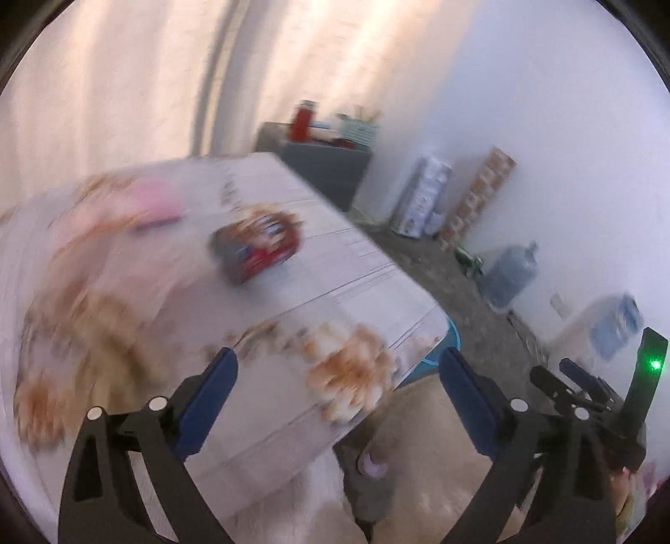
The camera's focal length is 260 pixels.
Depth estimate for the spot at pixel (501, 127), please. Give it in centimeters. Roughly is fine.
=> 111 centimeters
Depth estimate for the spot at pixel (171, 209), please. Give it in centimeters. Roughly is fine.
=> 31 centimeters
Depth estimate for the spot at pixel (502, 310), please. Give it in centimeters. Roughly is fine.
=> 130 centimeters
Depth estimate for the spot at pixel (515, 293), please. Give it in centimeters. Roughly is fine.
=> 122 centimeters
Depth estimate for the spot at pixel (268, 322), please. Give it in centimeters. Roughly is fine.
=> 25 centimeters
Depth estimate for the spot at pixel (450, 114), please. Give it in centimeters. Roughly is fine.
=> 107 centimeters
